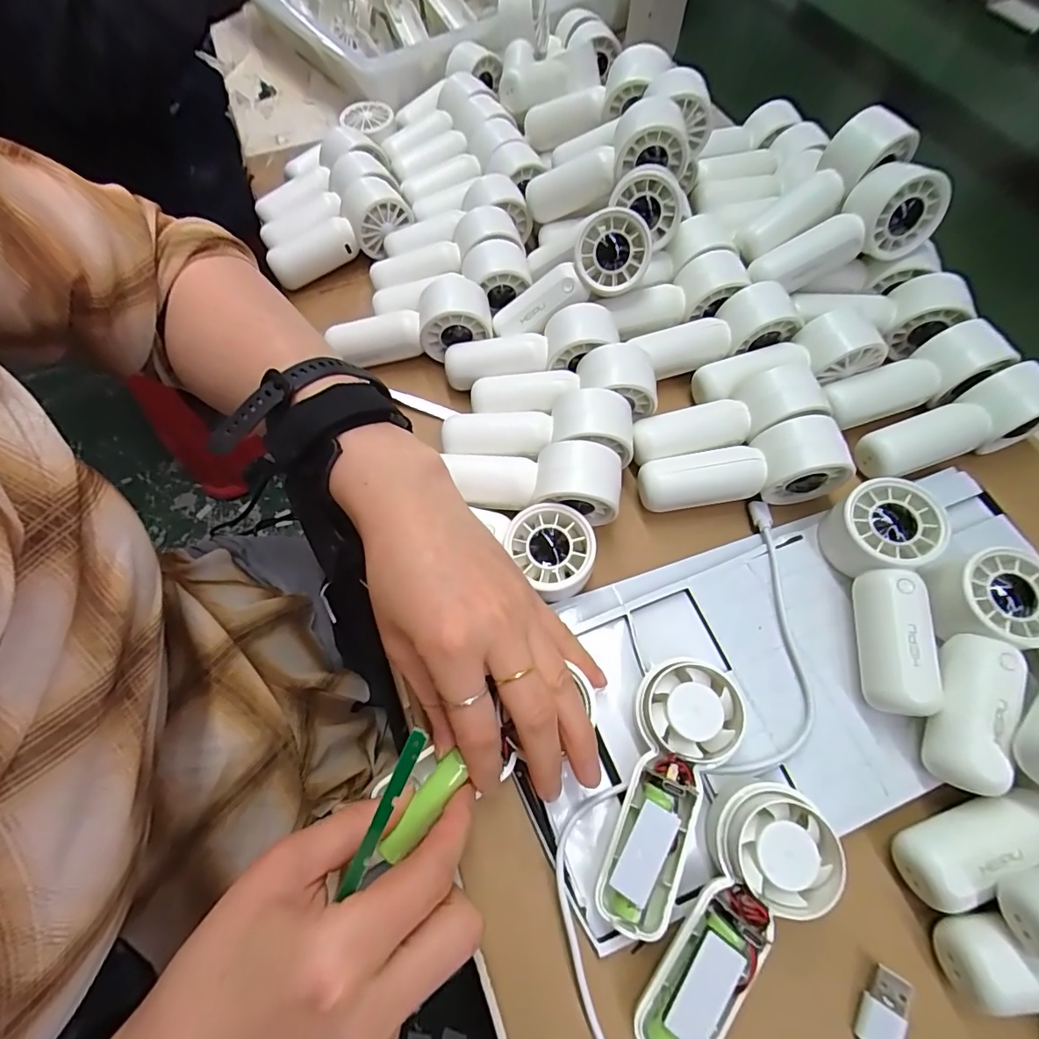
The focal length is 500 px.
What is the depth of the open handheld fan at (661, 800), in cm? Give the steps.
Endpoints: (703, 661), (643, 942)
Actual size: about 12.6 cm
Size in the image = sqrt((703 - 643)^2 + (942 - 661)^2) = 287 px
Depth = focal length * actual size / size in the image = 500 * 12.6 / 287 = 22.0 cm
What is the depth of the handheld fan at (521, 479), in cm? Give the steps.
Endpoints: (443, 459), (621, 488)
Actual size: about 10.2 cm
Size in the image = sqrt((621 - 443)^2 + (488 - 459)^2) = 180 px
Depth = focal length * actual size / size in the image = 500 * 10.2 / 180 = 28.3 cm
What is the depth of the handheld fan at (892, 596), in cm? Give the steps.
Endpoints: (888, 477), (878, 711)
Actual size: about 11.4 cm
Size in the image = sqrt((888 - 878)^2 + (711 - 477)^2) = 234 px
Depth = focal length * actual size / size in the image = 500 * 11.4 / 234 = 24.4 cm
